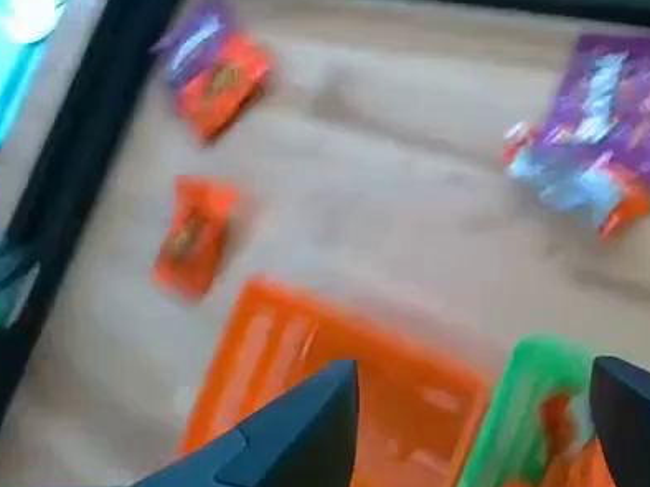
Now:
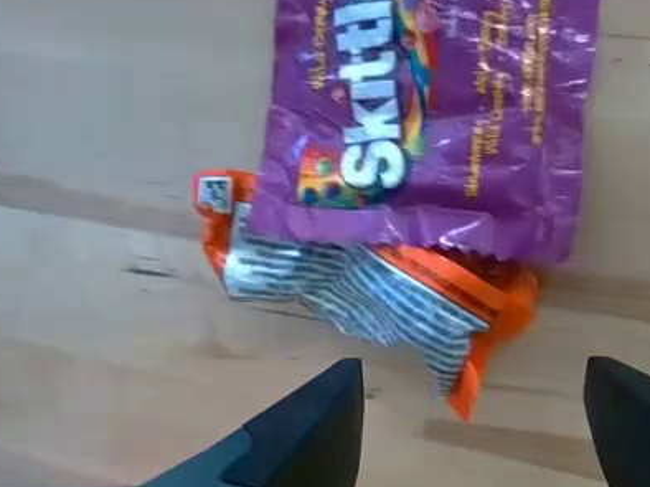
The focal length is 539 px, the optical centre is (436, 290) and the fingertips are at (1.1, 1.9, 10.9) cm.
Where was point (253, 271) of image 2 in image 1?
[523, 170]
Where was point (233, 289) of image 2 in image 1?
[514, 173]
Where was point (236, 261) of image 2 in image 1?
[516, 165]
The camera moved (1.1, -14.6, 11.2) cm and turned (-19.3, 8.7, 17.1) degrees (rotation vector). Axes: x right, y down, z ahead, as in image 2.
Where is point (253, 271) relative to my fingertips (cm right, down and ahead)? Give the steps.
In image 1: (523, 170)
Lens distortion: small
Corrected for the turn = (523, 170) rotated by (19.3, -8.7, -17.1) degrees = (373, -52)
Disparity in y = -52 - 271 = -323 px
Pixels from centre = -52 - 290 = -342 px
Depth = (focal length · move down - pixels from centre · move ahead) / disparity = (539 · (-14.6) - (-342) · 11.2) / (-323) = (-7869.4 - (-3830.4)) / (-323) = -4039 / (-323) = 12.5 cm
Right of the camera = (x - centre x) · depth / focal length = (253 - 436) · 12.5 / 539 = -4.2 cm
Down from the camera = (y - centre y) · depth / focal length = (271 - 290) · 12.5 / 539 = -0.4 cm
Offset = (right, down, depth) - fingertips = (-4.2, -0.4, 12.5) - (1.1, 1.9, 10.9) = (-5.3, -2.3, 1.6) cm
If I closed now, would that point be between the fingertips? no
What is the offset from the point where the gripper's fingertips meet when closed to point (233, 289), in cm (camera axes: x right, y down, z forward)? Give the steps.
In image 1: (514, 173)
Lens distortion: small
Corrected for the turn = (514, 173) rotated by (19.3, -8.7, -17.1) degrees = (364, -46)
Disparity in y = -46 - 289 = -335 px
Pixels from centre = -46 - 290 = -336 px
Depth = (focal length · move down - pixels from centre · move ahead) / disparity = (539 · (-14.6) - (-336) · 11.2) / (-335) = (-7869.4 - (-3763.2)) / (-335) = -4106.2 / (-335) = 12.3 cm
Right of the camera = (x - centre x) · depth / focal length = (233 - 436) · 12.3 / 539 = -4.6 cm
Down from the camera = (y - centre y) · depth / focal length = (289 - 290) · 12.3 / 539 = 0.0 cm
Offset = (right, down, depth) - fingertips = (-4.6, 0.0, 12.3) - (1.1, 1.9, 10.9) = (-5.7, -1.9, 1.4) cm
If I closed now, would that point be between the fingertips? no
